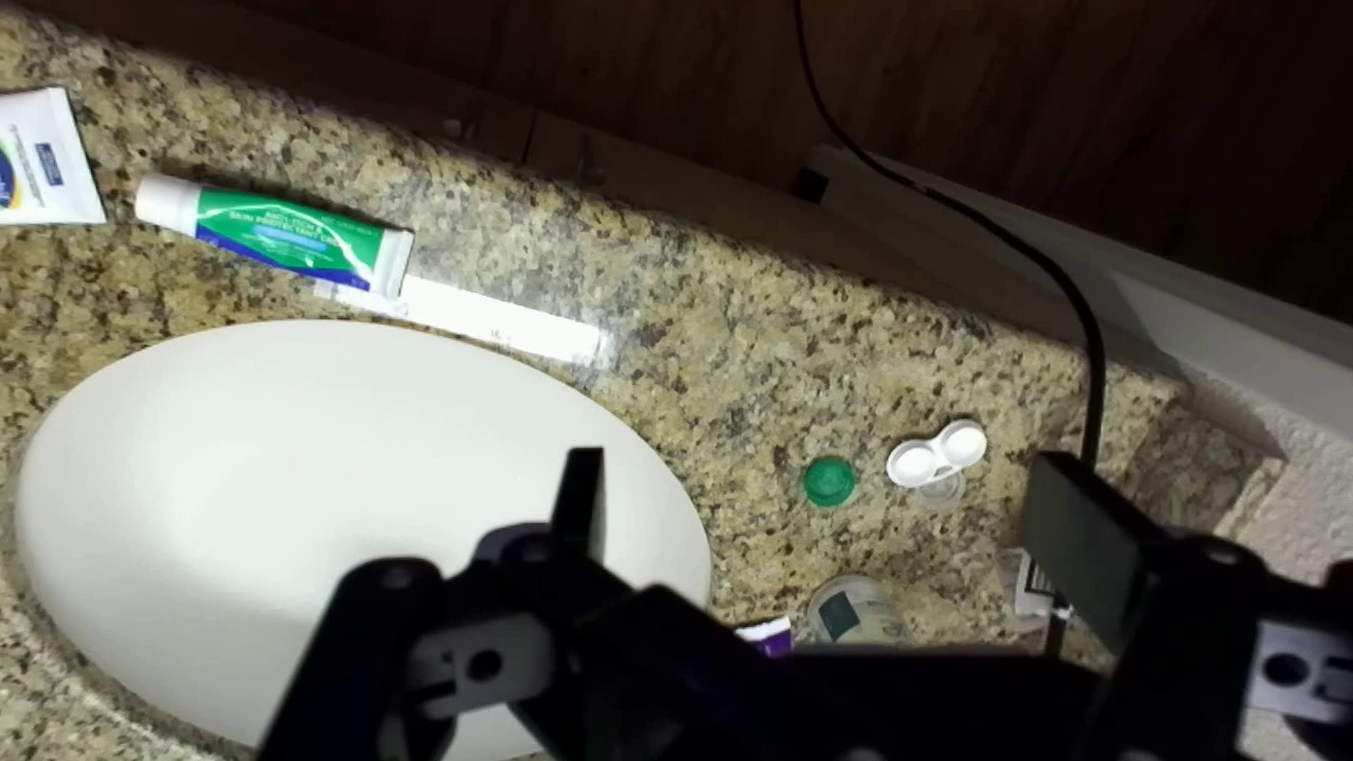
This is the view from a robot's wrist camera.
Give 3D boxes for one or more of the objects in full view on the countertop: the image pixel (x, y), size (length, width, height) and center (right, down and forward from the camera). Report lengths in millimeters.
1. green ointment tube: [276, 233]; [116, 32, 23]; [-188, -74, 370] mm

